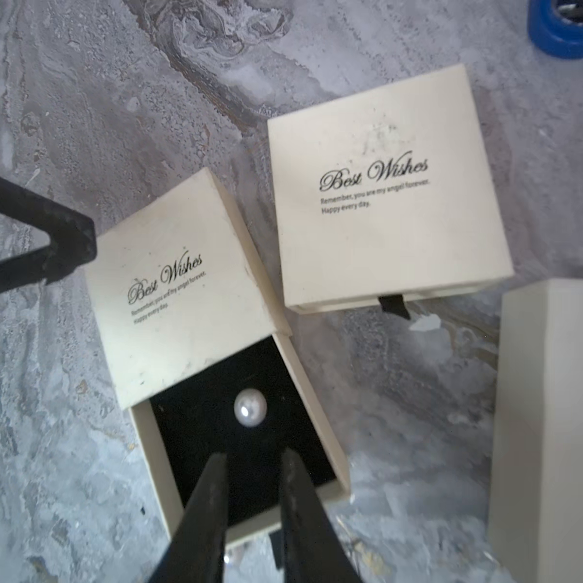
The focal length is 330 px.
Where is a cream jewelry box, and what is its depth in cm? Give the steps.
Position in the image: (390, 221)
Edge pixels: (354, 95), (401, 295)
Span in the image = sqrt((401 - 354)^2 + (295 - 95)^2) = 205 px
Real span ≈ 8.0 cm
Depth = focal length * real span / span in the image = 330 * 8.0 / 205 = 12.9 cm
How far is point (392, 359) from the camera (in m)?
0.15
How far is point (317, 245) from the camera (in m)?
0.13
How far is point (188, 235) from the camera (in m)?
0.15
